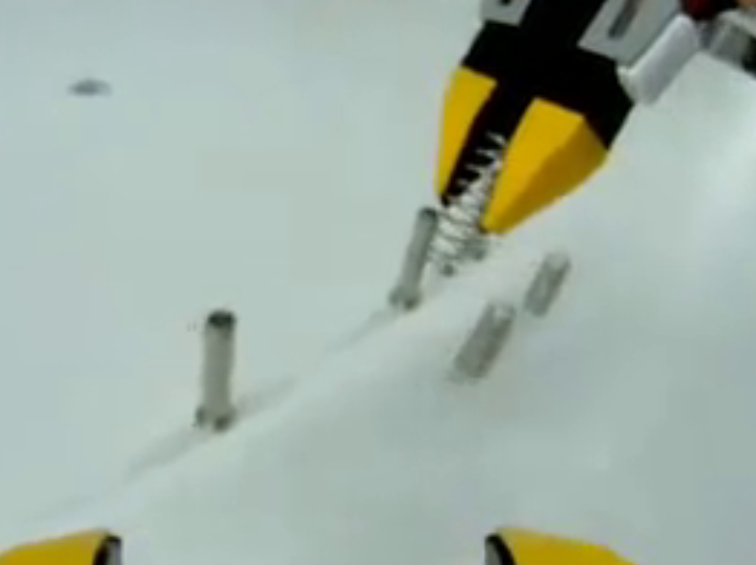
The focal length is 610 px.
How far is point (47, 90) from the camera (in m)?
0.492
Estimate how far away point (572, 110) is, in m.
0.168
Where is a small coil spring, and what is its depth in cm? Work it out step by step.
Position in the image: (460, 240)
Opposite edges: (454, 271), (477, 152)
Size in pixels = √((477 − 454)² + (271 − 152)²) = 121 px
Physical size ≈ 4.2 cm
Depth = focal length × physical size / size in pixels = 610 × 4.2 / 121 = 21.2 cm
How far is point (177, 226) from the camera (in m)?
0.357
